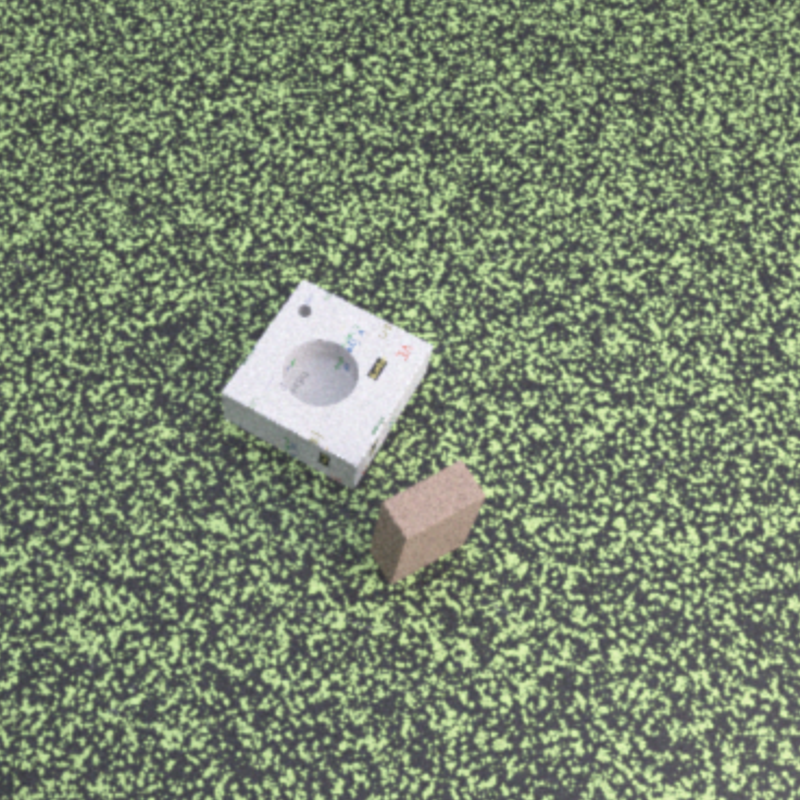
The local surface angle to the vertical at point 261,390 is 90°.
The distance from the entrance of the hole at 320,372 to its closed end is 2.1 cm.
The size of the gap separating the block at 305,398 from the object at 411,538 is 3.8 cm.
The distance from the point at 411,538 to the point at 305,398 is 13.7 cm.
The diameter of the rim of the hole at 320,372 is 4.6 cm.
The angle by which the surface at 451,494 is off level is 0°.
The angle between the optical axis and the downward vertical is 28°.
